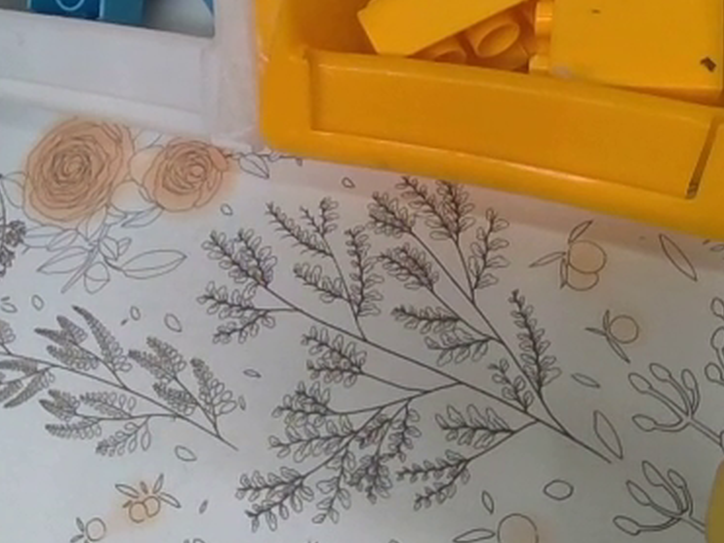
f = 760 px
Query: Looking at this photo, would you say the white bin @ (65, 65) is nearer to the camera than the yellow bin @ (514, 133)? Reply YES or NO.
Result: NO
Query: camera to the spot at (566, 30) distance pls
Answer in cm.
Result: 18.2 cm
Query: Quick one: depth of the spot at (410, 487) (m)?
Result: 0.190 m
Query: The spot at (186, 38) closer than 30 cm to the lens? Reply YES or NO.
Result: YES
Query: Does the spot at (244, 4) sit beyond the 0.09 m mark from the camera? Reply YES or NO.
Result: YES
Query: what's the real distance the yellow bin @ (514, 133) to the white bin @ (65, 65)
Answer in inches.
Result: 5.0 in
